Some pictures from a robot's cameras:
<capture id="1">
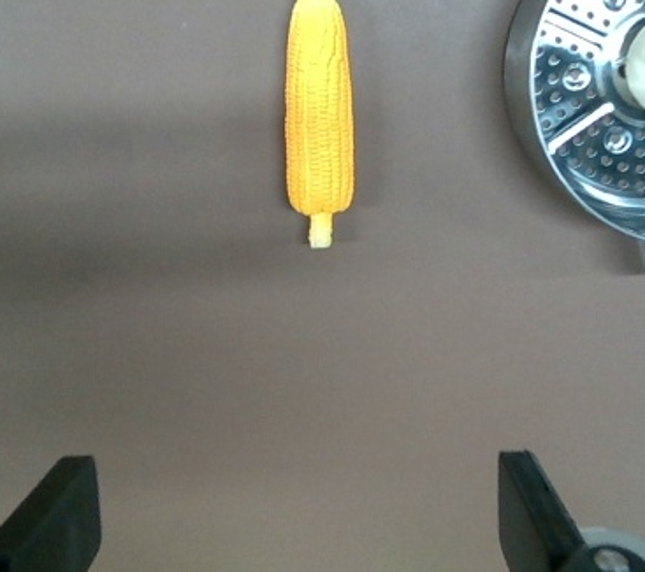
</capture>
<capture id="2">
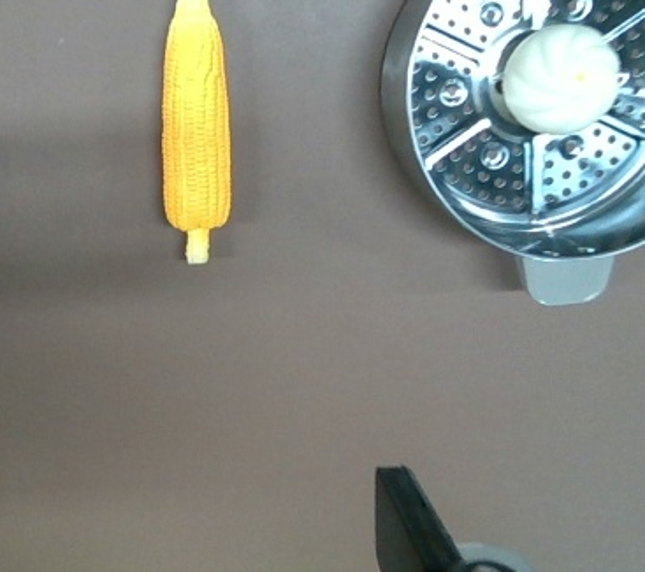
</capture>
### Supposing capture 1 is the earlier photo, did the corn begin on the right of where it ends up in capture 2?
yes

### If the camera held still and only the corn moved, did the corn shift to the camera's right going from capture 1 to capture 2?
no

